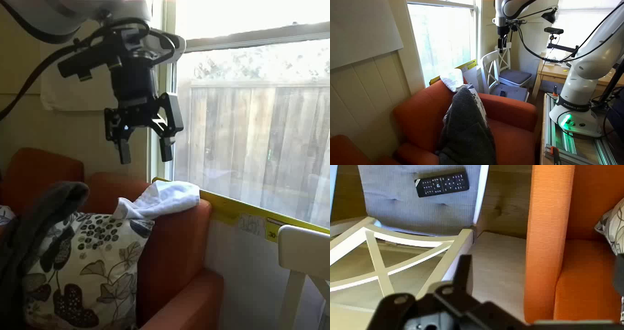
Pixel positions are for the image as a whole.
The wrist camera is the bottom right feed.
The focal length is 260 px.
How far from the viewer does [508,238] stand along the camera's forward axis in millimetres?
1211

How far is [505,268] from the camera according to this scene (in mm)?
977

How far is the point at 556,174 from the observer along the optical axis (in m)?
0.51

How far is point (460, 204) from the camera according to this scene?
0.79m

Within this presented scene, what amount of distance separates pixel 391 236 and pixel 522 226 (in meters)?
0.63

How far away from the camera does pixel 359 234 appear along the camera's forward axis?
0.80 meters

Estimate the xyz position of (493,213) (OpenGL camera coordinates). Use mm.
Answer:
(80, 163, -1247)

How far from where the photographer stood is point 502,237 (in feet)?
4.01

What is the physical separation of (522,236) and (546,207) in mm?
709

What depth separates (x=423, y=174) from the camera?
30.37 inches

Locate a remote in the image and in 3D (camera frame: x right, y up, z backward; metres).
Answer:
(441,184), at (-0.100, 0.180, -0.753)

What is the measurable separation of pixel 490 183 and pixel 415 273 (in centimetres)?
64.1

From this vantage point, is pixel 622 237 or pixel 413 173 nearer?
pixel 622 237

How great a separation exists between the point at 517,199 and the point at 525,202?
1.57 inches

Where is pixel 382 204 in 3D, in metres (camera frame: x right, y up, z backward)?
(-0.294, 0.135, -0.847)

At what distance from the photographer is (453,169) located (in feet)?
2.44

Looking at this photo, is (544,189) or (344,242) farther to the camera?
(344,242)
